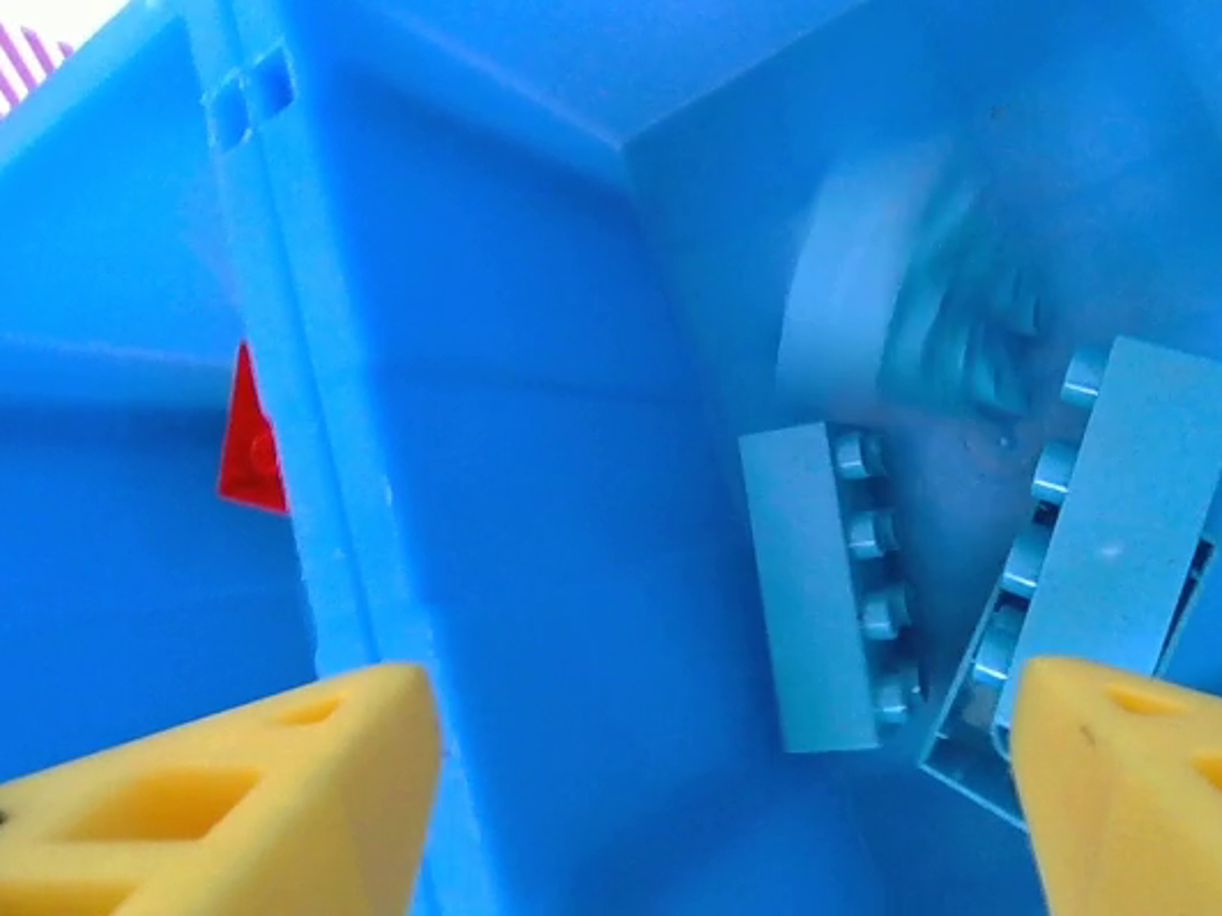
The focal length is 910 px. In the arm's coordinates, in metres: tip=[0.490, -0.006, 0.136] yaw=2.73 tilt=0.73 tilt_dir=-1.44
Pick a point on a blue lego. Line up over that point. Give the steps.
Blue lego: pixel (838, 615)
Going straight down, the gripper lands at: (944, 596)
Offset right in the picture ≈ -0.015 m
Offset up in the picture ≈ -0.002 m
Picture right, in the arm's axes = (cos(yaw), sin(yaw)) = (cos(2.73), sin(2.73)) = (-0.916, 0.400)
Picture up, in the arm's axes = (-sin(yaw), cos(yaw)) = (-0.400, -0.916)
Move = offset right × picture right + offset up × picture up = -0.015 × (-0.916, 0.400) + (-0.002) × (-0.400, -0.916) = (0.015, -0.004) m
Goal = tip + move = (0.490, -0.006) + (0.015, -0.004) = (0.505, -0.010) m
Distance to move = √(0.015² + (-0.004)²) = 0.016 m
Lined up before the move (within 0.02 m)? 0.016 < 0.02, so yes
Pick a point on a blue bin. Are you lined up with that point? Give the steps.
Blue bin: pixel (537, 77)
Going straight down, the gripper lands at: (944, 596)
Offset right in the picture ≈ -0.075 m
Offset up in the picture ≈ 0.115 m
Picture right, in the arm's axes = (cos(yaw), sin(yaw)) = (cos(2.73), sin(2.73)) = (-0.916, 0.400)
Picture up, in the arm's axes = (-sin(yaw), cos(yaw)) = (-0.400, -0.916)
Move = offset right × picture right + offset up × picture up = -0.075 × (-0.916, 0.400) + 0.115 × (-0.400, -0.916) = (0.023, -0.135) m
Goal = tip + move = (0.490, -0.006) + (0.023, -0.135) = (0.513, -0.141) m
Distance to move = √(0.023² + (-0.135)²) = 0.137 m
Lined up (within 0.02 m)? 0.137 ≥ 0.02, so no
